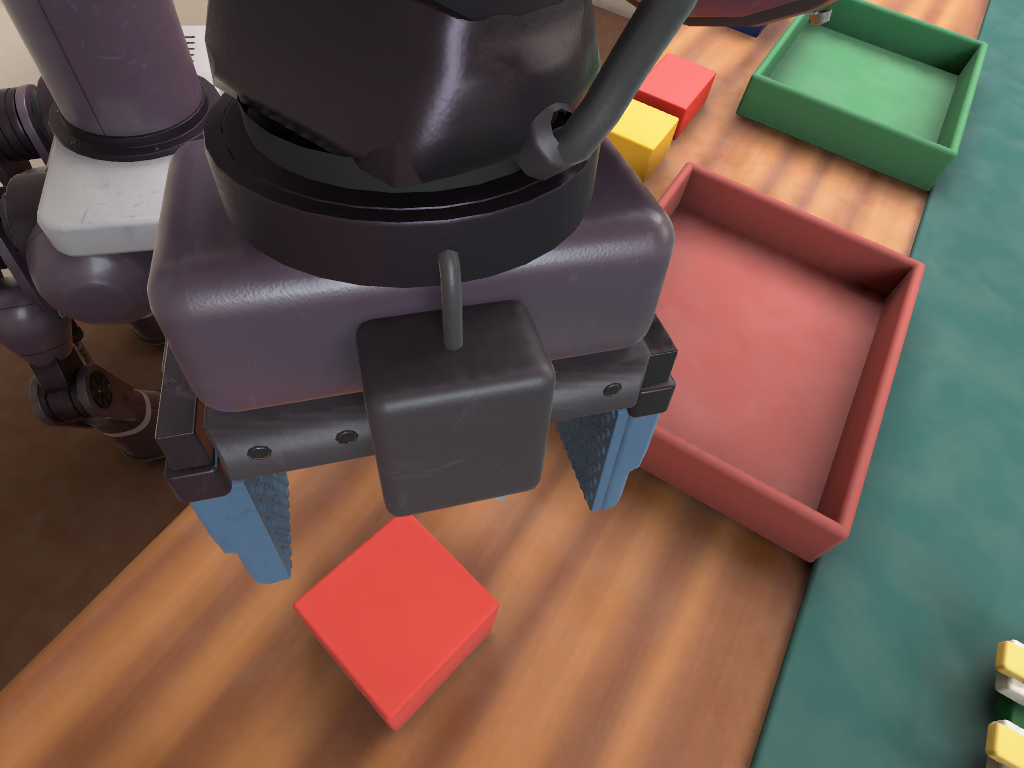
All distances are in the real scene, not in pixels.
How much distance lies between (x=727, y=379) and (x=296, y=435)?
14.43 inches

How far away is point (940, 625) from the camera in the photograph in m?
0.351

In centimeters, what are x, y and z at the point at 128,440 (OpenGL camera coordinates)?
(-64.9, -9.6, -104.8)

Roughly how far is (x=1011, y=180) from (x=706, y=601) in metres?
0.565

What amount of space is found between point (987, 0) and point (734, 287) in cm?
78.3

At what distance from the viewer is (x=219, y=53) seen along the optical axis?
0.326ft

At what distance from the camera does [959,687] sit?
333mm

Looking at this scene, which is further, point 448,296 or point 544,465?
point 544,465

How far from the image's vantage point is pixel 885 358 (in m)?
0.417

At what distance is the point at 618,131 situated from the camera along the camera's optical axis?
0.536 meters

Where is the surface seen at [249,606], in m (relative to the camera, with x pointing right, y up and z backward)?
(-0.139, -0.118, -0.327)

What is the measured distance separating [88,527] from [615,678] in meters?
1.094

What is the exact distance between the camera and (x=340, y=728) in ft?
0.986

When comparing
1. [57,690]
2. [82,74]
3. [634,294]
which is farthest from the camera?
[82,74]

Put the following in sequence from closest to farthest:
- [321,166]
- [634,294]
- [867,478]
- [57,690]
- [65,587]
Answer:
[321,166]
[634,294]
[57,690]
[867,478]
[65,587]

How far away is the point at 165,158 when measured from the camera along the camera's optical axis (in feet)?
2.434

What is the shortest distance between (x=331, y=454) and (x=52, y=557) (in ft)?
3.935

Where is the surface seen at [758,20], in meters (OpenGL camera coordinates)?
(0.058, 0.086, -0.146)

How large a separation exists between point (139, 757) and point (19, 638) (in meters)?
0.937

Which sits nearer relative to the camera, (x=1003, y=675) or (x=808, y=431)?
(x=1003, y=675)

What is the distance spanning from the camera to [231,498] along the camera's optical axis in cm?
14.7

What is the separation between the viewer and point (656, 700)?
0.322 meters

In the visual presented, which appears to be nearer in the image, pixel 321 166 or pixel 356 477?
pixel 321 166
